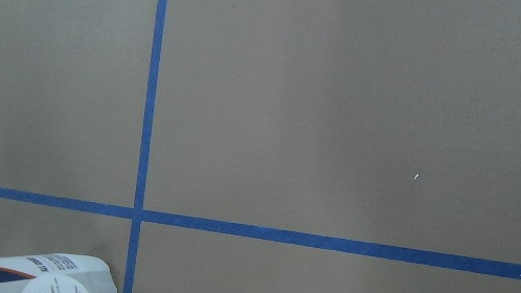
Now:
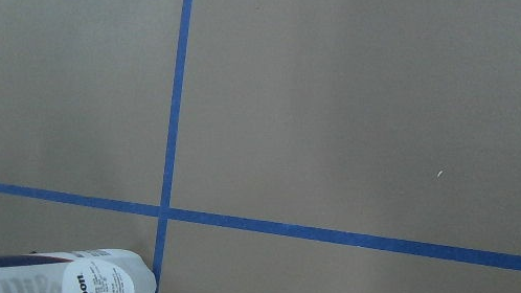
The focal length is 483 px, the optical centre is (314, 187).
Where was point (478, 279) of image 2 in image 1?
[455, 284]
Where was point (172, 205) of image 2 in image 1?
[146, 207]
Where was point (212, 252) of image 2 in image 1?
[186, 256]
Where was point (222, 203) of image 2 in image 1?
[196, 205]
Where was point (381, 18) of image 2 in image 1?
[359, 17]
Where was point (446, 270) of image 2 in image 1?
[422, 275]
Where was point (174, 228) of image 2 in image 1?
[148, 231]
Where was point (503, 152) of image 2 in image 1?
[481, 155]
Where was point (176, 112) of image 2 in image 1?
[150, 112]
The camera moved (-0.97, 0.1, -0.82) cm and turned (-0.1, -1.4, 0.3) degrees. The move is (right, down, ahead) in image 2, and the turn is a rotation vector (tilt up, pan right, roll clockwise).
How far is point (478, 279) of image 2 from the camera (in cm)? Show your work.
Same point in image 1: (455, 284)
Lens distortion: small
Corrected for the turn = (455, 284) rotated by (0.1, 1.4, -0.3) degrees = (468, 283)
Disparity in x = 468 - 478 = -10 px
Pixels from centre = 468 - 314 = 154 px
Depth = (focal length * move right - pixels from centre * move ahead) / disparity = (483 * (-0.97) - 154 * (-0.82)) / (-10) = (-468.51 - (-126.28)) / (-10) = -342.23 / (-10) = 34.2 cm
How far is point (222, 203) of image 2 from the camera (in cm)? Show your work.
Same point in image 1: (196, 205)
Lens distortion: small
Corrected for the turn = (196, 205) rotated by (0.1, 1.4, -0.3) degrees = (209, 205)
Disparity in x = 209 - 222 = -13 px
Pixels from centre = 209 - 314 = -105 px
Depth = (focal length * move right - pixels from centre * move ahead) / disparity = (483 * (-0.97) - (-105) * (-0.82)) / (-13) = (-468.51 - 86.1) / (-13) = -554.61 / (-13) = 42.7 cm
